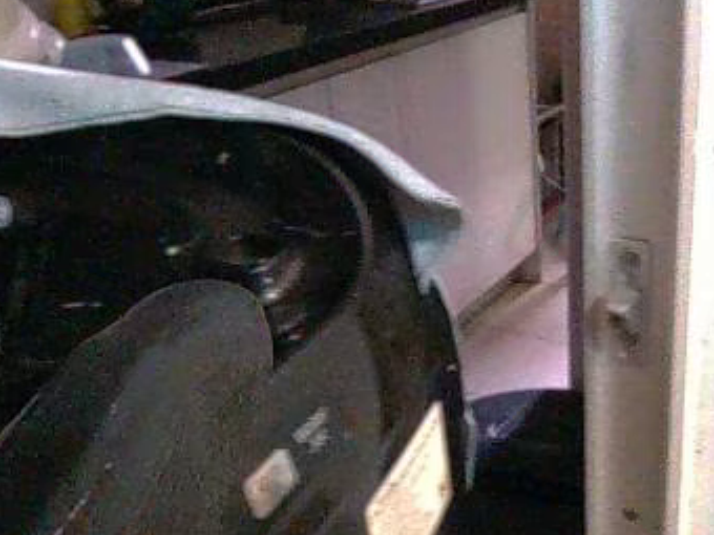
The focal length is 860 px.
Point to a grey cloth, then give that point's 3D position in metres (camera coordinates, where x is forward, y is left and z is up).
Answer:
(164, 103), at (0.310, 0.067, 0.058)

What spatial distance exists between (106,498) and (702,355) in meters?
0.312

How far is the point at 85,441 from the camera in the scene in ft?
0.234

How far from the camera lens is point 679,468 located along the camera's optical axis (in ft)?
1.181

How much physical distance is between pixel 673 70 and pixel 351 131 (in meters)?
0.117

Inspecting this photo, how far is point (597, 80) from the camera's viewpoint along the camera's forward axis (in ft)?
1.010

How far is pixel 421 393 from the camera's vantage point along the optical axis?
0.319 meters

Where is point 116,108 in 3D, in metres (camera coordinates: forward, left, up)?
(0.322, 0.086, 0.058)

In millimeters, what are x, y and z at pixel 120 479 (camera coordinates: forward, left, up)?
(72, 19, -17)

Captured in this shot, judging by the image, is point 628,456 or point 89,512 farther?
point 628,456

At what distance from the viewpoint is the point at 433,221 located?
30.1 cm

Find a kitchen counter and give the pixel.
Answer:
(353, 7)

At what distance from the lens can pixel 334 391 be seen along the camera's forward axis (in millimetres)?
269

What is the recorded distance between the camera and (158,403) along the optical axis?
80 millimetres

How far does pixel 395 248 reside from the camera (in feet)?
1.001

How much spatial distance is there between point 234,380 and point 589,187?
25.5cm

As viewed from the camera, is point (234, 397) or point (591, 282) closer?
point (234, 397)

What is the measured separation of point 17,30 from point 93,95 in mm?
857
